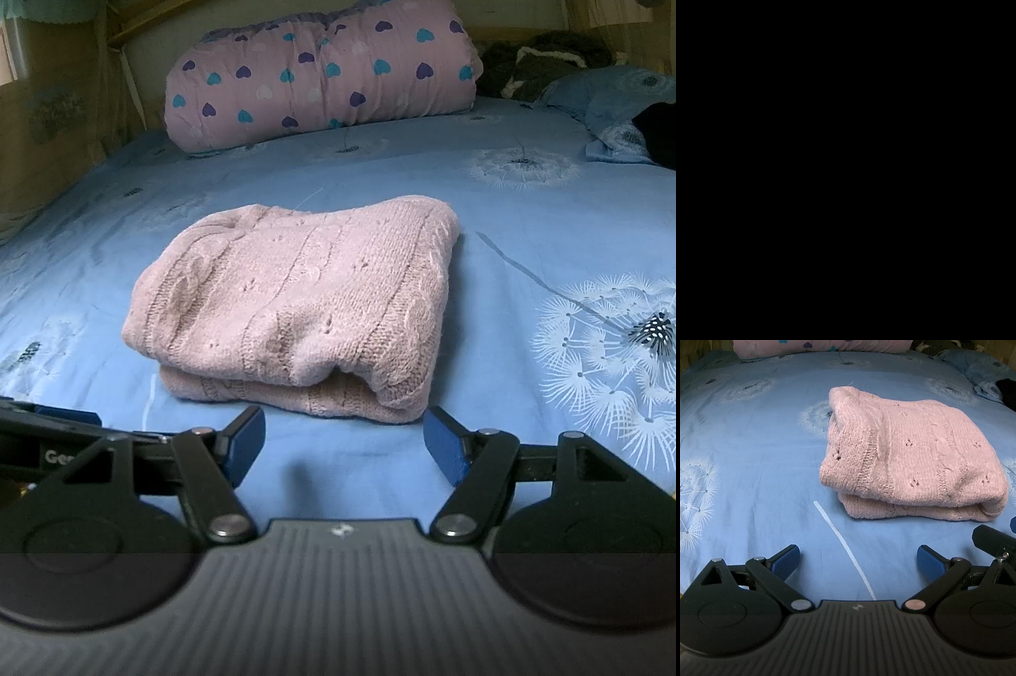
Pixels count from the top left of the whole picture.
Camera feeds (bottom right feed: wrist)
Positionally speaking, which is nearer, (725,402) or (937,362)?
(725,402)

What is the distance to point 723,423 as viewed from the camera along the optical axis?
32.3 centimetres

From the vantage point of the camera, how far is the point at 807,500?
0.619ft

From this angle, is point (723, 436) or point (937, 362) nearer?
point (723, 436)

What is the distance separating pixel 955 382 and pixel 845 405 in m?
0.64

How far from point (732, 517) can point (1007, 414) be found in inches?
28.51

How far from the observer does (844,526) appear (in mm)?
172

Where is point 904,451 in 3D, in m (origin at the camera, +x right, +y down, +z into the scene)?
(0.050, -0.051, 0.163)

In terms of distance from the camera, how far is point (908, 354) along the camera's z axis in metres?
0.74

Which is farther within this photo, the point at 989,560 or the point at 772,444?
the point at 772,444

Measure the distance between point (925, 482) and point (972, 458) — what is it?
0.192 feet

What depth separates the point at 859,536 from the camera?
166 millimetres

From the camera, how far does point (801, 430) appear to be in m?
0.28

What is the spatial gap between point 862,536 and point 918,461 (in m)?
0.08

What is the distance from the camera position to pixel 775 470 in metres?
0.22

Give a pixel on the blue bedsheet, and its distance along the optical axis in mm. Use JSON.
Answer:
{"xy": [743, 449], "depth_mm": 256}

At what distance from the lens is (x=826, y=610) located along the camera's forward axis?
5.7 centimetres

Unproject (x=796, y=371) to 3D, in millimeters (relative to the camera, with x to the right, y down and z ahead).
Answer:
(-179, -445, 504)
